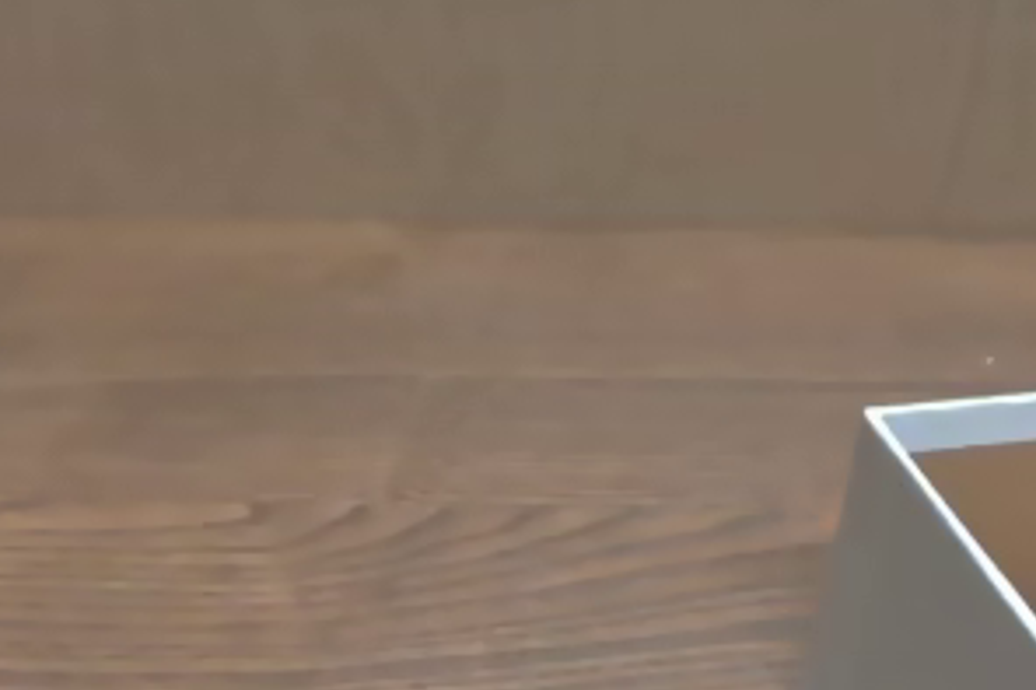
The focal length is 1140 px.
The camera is 23.9 centimeters above the table.
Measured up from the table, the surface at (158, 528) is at 0.0 centimeters.
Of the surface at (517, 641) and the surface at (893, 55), the surface at (893, 55) is higher.
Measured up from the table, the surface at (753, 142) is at 4.7 centimeters.
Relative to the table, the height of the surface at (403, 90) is 7.0 centimeters.
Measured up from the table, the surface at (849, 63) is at 8.7 centimeters.
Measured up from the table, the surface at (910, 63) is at 8.8 centimeters.
